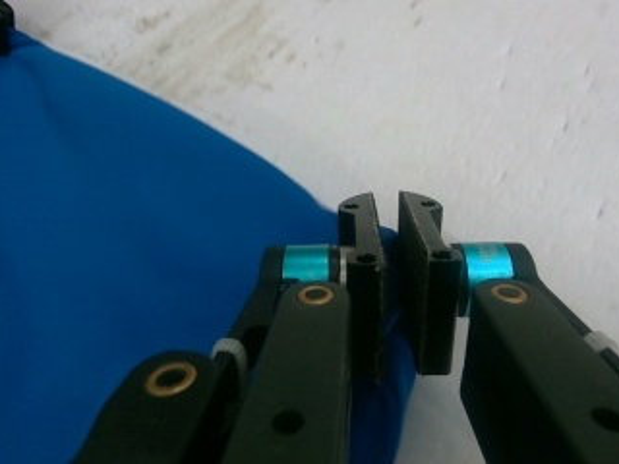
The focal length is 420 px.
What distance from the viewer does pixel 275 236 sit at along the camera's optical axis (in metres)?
0.134

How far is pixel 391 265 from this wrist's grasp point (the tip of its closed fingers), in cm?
1.0

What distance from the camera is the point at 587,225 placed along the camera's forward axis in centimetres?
11.2

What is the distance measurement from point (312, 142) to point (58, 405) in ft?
0.365

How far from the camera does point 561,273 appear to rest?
108 mm

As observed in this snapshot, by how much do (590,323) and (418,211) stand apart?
53mm

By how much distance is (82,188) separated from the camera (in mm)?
176

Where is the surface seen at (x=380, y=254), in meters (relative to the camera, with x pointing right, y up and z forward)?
(0.014, -0.004, 0.084)

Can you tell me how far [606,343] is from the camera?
0.060m

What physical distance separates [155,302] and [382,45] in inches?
5.24

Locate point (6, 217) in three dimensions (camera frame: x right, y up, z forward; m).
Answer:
(-0.119, 0.006, 0.176)

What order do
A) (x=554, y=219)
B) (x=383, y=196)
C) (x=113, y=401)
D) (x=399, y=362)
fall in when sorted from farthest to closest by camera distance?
(x=383, y=196) > (x=554, y=219) > (x=399, y=362) > (x=113, y=401)

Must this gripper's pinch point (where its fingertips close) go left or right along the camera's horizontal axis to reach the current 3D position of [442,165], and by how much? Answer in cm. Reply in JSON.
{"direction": "right", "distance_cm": 2.6}

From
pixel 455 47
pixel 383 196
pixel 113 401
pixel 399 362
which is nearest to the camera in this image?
pixel 113 401

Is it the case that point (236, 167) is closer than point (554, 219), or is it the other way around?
point (554, 219)

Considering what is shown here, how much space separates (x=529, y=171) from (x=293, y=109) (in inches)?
3.58

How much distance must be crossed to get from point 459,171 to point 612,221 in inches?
1.81

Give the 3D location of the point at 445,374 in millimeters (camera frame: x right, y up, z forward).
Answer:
(29, -30, 86)

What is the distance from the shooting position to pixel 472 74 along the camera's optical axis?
0.153m

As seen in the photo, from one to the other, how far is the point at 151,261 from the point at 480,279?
106 millimetres

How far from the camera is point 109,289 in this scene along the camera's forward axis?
0.461ft

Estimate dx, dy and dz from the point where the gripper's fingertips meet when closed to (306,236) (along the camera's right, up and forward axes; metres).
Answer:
(-0.019, 0.005, 0.018)

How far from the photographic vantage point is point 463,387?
75mm

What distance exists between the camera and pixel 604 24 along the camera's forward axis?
14.7 centimetres

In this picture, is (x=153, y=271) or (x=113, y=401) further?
(x=153, y=271)

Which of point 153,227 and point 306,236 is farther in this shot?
point 153,227

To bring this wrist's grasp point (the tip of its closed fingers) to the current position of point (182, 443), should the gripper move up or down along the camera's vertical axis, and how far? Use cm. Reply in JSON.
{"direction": "down", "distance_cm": 1.7}
